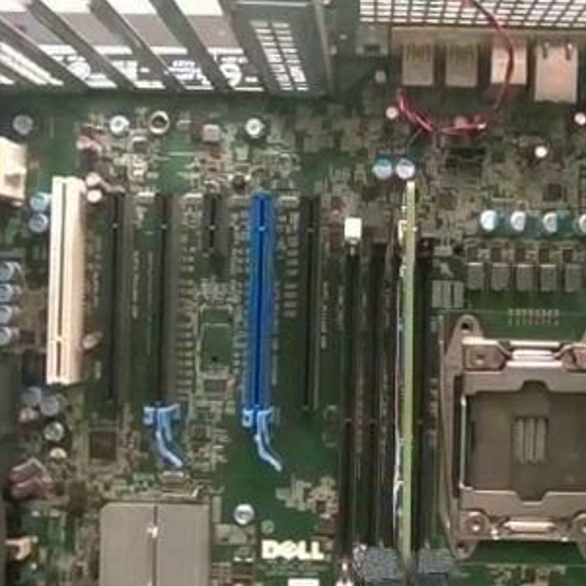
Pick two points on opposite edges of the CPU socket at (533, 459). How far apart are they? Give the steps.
True span ≈ 8.4 cm
Endpoints: (531, 540), (537, 342)
Apparent span = √((537 - 531)² + (540 - 342)²) = 198 px
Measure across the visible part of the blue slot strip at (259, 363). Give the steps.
True span ≈ 10.8 cm
Endpoints: (256, 195), (262, 458)
Apparent span = √((262 - 256)² + (458 - 195)²) = 263 px
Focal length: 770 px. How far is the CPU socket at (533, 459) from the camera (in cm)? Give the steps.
Depth = focal length · true span / apparent span = 770 · 8.4 / 198 = 32.7 cm
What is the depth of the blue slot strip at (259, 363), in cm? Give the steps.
Depth = focal length · true span / apparent span = 770 · 10.8 / 263 = 31.6 cm
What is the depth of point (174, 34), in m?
0.256
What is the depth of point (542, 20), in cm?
28.7
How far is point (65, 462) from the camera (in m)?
0.328
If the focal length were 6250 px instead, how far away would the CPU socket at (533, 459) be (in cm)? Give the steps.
Depth = focal length · true span / apparent span = 6250 · 8.4 / 198 = 265.2 cm
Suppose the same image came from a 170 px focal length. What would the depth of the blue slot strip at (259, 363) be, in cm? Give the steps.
Depth = focal length · true span / apparent span = 170 · 10.8 / 263 = 7.0 cm
